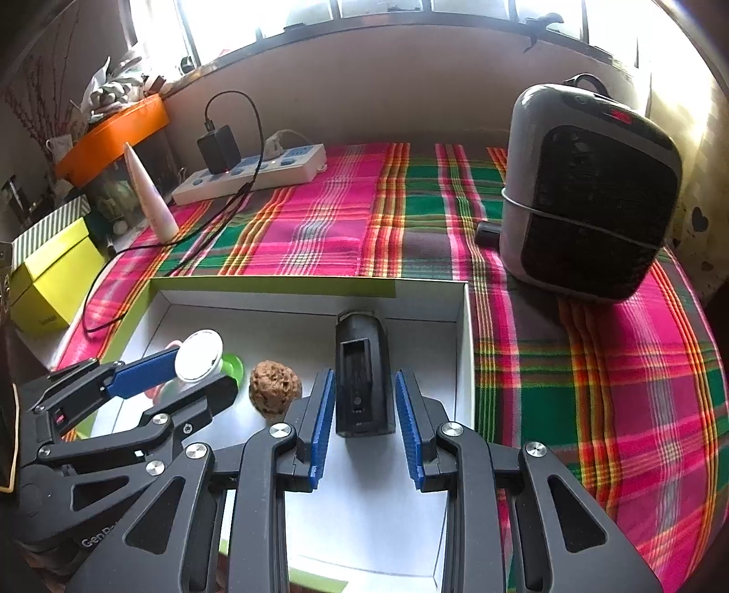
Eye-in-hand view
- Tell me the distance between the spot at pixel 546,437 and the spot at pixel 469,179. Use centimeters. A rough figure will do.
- Around 27 cm.
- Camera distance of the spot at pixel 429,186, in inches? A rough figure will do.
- Around 11 in.
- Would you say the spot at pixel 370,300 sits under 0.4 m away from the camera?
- Yes.
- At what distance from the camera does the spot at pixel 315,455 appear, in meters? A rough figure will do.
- Around 0.07 m.
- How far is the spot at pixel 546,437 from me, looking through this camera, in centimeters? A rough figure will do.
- Around 11 cm.
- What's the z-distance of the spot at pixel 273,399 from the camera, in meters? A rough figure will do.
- Around 0.12 m.
